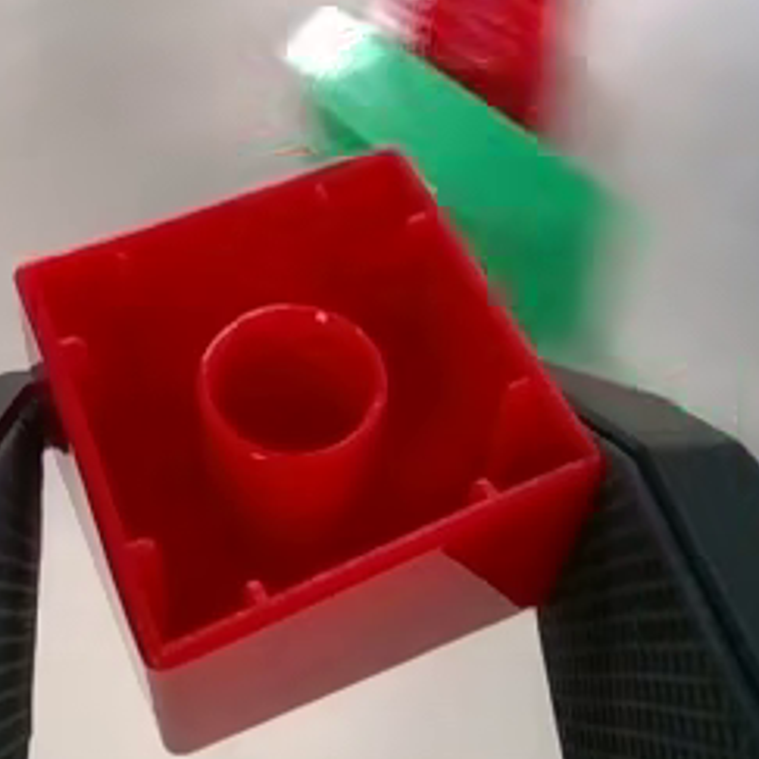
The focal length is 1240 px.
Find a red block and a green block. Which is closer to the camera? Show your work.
Red block: pixel (338, 470), depth ≈ 8.4 cm
Green block: pixel (526, 210), depth ≈ 17.6 cm
Depths: 8.4 < 17.6
Answer: red block
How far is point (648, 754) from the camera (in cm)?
7.1
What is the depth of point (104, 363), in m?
0.095
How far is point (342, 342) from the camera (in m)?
0.088
